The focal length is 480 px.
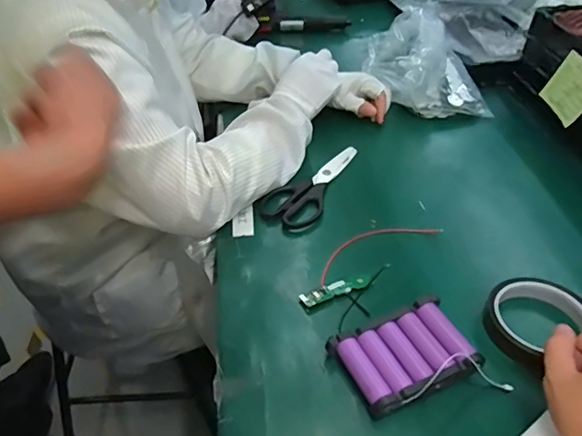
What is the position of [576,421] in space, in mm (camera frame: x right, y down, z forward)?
(196, 141, 356)

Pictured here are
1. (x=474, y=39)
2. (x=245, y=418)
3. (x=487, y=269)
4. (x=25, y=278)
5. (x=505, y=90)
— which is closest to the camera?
(x=245, y=418)

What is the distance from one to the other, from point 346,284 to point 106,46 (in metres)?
0.368

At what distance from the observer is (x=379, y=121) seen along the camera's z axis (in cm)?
77.0

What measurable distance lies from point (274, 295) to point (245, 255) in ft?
0.228

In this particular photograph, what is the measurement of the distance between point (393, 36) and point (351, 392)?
2.164 ft

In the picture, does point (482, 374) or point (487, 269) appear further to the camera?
point (487, 269)

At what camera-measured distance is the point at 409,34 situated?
857 mm

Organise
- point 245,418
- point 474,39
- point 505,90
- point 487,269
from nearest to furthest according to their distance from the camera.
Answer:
1. point 245,418
2. point 487,269
3. point 505,90
4. point 474,39

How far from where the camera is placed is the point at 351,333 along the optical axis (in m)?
0.458

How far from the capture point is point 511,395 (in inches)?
17.27

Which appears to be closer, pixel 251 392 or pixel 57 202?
pixel 57 202

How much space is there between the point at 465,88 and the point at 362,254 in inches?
16.05

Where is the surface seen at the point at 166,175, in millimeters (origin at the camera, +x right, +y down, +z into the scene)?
(-141, -48, 525)

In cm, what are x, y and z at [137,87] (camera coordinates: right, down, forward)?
(-16.9, -14.4, 51.0)

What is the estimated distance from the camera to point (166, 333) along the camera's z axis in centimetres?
86.8

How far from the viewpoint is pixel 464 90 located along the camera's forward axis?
80.2 cm

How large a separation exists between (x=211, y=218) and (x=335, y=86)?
31.6 cm

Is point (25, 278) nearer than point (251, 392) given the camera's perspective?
No

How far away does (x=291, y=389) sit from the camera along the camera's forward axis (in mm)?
436

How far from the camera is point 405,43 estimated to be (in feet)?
2.833

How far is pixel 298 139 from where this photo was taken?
65.8 centimetres

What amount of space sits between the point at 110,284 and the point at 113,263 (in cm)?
4.1
